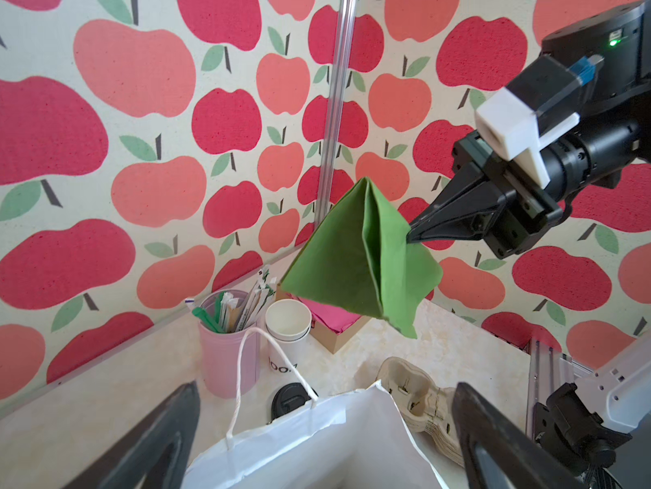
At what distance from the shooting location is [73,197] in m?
0.444

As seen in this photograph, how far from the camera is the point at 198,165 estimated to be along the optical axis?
0.604m

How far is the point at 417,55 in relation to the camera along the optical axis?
0.701 meters

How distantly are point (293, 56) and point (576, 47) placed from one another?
0.654 metres

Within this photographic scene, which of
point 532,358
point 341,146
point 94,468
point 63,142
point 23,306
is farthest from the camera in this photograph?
point 341,146

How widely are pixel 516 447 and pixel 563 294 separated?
2.693 feet

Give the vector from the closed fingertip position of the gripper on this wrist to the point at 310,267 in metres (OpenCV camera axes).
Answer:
(-0.011, -0.032, 0.121)

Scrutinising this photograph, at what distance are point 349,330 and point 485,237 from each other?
1.388 ft

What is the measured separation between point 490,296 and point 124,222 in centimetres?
91.1

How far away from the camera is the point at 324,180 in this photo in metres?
0.975

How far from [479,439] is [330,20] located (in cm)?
93.2

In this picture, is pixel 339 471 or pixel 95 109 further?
pixel 95 109

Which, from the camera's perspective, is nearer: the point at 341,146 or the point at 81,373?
the point at 81,373

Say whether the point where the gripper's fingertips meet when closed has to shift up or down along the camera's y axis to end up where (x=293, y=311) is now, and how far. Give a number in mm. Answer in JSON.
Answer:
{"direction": "down", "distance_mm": 73}

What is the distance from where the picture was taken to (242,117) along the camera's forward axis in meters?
0.651

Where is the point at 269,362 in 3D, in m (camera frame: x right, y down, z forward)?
(-0.114, 0.224, 0.562)

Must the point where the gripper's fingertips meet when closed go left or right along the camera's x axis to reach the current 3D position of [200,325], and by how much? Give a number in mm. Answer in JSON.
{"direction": "left", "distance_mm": 201}

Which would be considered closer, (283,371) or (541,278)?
(283,371)

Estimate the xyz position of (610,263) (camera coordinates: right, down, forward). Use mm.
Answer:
(632, 38, 608)

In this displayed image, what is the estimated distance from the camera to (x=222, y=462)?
0.220 meters

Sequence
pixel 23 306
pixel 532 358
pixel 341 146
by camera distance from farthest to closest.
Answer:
1. pixel 341 146
2. pixel 532 358
3. pixel 23 306

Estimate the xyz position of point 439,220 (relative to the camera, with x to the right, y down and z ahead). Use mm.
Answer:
(101, -20, 243)

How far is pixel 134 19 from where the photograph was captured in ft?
1.415

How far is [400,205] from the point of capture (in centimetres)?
85.6

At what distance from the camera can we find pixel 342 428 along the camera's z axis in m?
0.293

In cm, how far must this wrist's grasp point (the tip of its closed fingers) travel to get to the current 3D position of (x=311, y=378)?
51.9

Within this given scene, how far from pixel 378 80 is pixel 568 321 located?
30.61 inches
